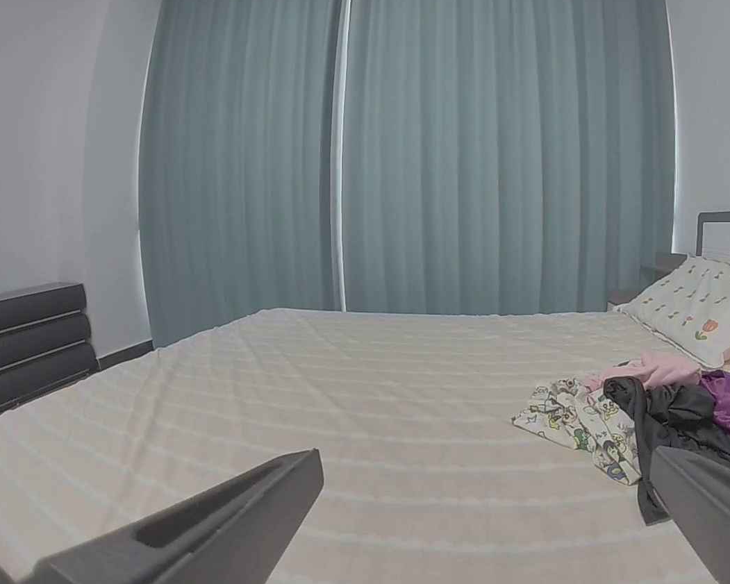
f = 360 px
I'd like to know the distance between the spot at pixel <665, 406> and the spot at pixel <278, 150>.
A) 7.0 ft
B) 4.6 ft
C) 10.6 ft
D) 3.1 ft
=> A
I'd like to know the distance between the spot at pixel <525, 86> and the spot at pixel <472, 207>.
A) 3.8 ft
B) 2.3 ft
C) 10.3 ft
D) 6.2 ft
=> B
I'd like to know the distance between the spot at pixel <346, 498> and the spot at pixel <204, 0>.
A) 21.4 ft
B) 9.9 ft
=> B
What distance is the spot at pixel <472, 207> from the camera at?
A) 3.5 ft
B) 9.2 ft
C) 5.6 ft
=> C
